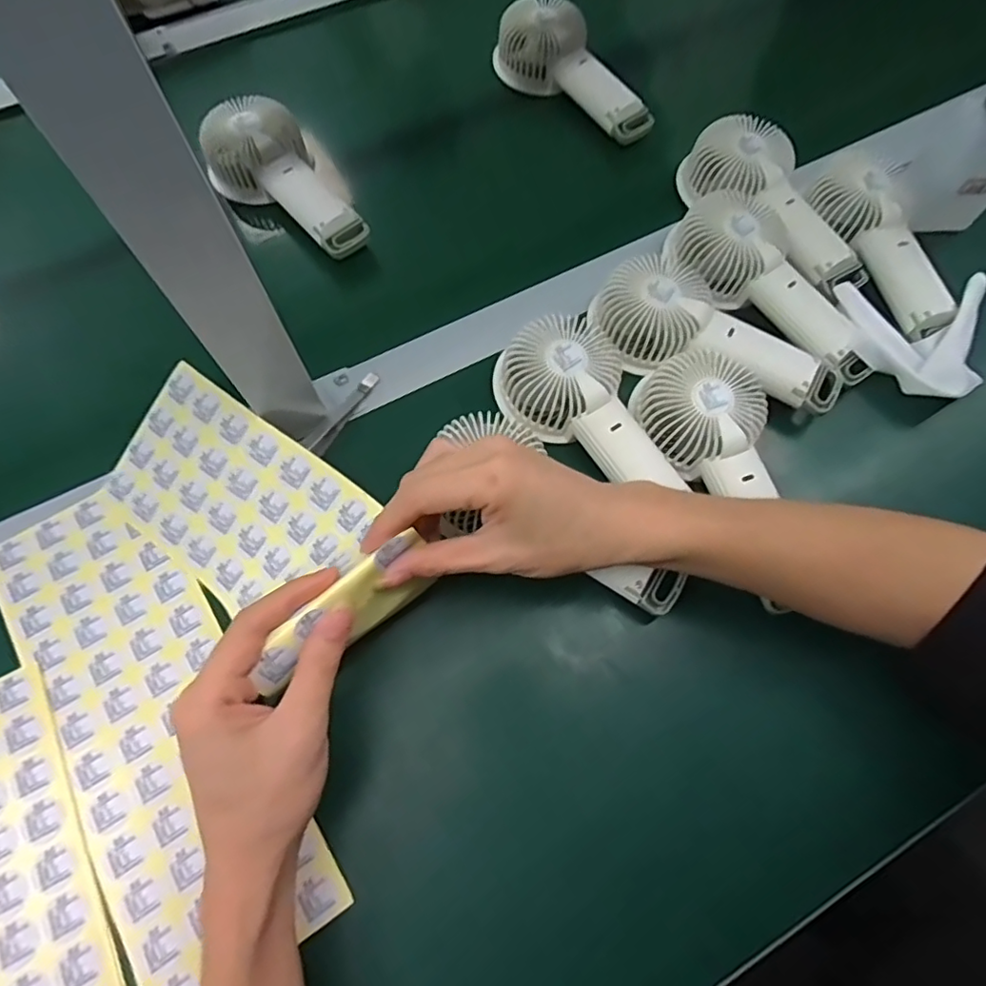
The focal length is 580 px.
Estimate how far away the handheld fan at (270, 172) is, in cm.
48.0
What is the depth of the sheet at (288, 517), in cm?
35.5
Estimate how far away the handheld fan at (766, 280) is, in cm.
43.6
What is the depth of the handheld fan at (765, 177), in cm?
46.9
